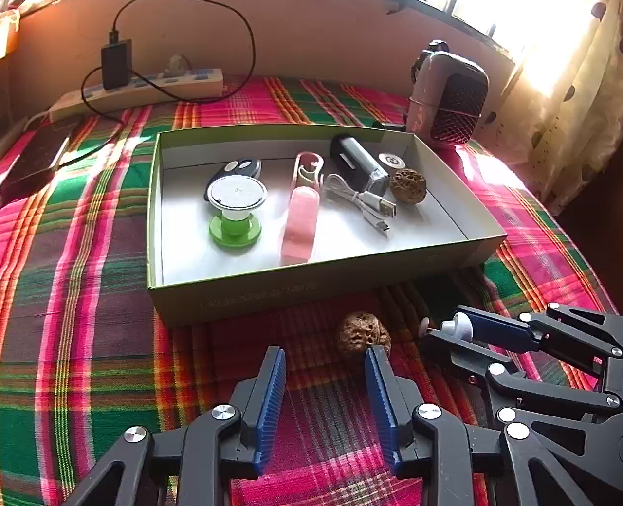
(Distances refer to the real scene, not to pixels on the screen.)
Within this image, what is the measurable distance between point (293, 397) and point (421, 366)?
0.240ft

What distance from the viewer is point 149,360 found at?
0.405 ft

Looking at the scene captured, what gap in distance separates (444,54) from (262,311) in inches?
13.54

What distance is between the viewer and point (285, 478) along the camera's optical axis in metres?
0.101

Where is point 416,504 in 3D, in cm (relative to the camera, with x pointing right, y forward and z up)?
(4.8, 9.7, -11.6)

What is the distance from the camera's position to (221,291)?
0.415 ft

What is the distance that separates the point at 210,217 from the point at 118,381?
0.118 m

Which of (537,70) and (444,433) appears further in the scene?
(537,70)

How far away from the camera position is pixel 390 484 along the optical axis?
0.103 m

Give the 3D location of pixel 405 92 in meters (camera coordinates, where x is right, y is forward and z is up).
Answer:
(0.190, 0.544, 0.340)

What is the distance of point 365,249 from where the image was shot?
0.201 m

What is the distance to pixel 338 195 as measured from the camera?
0.772 feet

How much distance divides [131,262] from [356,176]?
0.574 ft

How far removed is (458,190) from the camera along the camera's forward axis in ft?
0.781

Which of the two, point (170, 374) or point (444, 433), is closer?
point (444, 433)

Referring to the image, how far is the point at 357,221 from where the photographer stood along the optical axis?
0.219 m

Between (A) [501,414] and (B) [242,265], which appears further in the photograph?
(B) [242,265]

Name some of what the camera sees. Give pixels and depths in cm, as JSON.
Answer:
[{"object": "walnut", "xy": [364, 336], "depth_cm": 13.0}, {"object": "egg", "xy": [457, 325], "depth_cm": 14.4}, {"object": "power strip", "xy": [138, 90], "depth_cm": 29.9}]
